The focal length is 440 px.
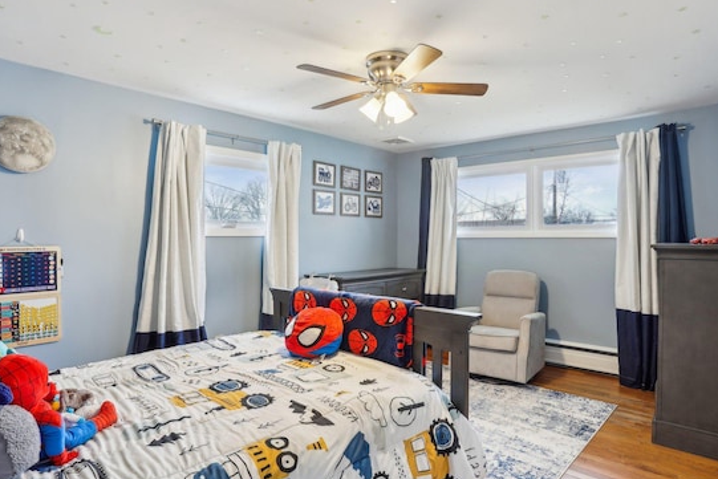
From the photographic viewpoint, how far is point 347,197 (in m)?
4.91

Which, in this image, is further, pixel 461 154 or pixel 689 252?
pixel 461 154

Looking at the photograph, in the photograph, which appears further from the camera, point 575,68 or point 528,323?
point 528,323

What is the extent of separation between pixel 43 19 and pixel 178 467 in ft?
7.47

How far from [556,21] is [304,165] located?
2.78 metres

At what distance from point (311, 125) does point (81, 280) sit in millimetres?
2331

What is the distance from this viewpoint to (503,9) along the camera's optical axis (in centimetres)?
206

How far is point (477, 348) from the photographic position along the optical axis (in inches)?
153

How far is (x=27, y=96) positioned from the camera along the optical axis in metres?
2.85

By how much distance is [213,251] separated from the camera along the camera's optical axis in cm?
375

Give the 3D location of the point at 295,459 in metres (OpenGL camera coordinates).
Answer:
(-0.20, -0.69, -1.37)

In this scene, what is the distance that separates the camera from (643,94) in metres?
3.22

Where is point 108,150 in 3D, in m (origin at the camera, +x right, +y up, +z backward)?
(-1.77, 0.63, -3.18)

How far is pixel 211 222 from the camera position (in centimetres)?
380

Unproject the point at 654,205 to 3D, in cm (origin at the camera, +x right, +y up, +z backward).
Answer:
(250, 29, -360)

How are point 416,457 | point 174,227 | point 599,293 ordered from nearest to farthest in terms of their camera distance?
point 416,457 → point 174,227 → point 599,293

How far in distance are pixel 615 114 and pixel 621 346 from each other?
204 cm

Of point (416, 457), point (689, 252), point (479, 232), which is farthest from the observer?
point (479, 232)

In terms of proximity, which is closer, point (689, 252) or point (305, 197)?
point (689, 252)

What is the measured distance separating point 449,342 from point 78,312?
99.6 inches

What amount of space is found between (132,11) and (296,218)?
2223 millimetres

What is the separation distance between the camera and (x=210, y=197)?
12.5 ft

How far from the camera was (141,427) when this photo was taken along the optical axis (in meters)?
1.49
